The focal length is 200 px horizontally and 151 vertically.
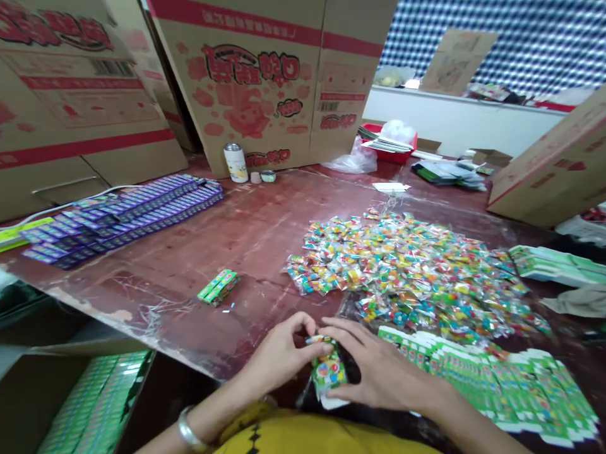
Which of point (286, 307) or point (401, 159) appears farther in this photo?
point (401, 159)

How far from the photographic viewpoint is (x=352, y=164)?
989mm

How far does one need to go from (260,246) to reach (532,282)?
0.817 meters

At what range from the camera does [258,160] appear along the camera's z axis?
0.920m

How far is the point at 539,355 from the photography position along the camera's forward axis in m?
0.366

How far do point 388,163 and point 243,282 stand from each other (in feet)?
3.779

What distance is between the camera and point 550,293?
1.603ft

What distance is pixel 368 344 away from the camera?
0.902 ft

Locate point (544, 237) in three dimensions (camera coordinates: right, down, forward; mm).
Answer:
(914, 56, 660)

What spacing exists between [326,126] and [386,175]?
45.3 cm

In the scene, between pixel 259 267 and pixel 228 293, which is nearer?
pixel 228 293

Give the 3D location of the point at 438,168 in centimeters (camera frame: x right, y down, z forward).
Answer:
(74.5, -42.4, 101.3)

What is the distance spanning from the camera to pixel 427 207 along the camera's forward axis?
79.4cm

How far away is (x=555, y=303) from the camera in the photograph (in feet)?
1.509

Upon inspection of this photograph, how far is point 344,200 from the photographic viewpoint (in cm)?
81.0

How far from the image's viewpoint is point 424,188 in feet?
3.090

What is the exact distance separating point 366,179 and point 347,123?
360mm

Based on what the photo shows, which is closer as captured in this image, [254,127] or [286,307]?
[286,307]

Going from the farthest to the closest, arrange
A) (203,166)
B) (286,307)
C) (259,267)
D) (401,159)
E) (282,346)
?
(401,159), (203,166), (259,267), (286,307), (282,346)

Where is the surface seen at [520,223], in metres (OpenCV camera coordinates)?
(0.927, -0.017, 0.751)

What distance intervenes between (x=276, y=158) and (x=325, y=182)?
26.5 centimetres

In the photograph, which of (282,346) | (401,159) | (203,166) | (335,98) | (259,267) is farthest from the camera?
(401,159)

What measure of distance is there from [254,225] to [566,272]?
3.001 feet
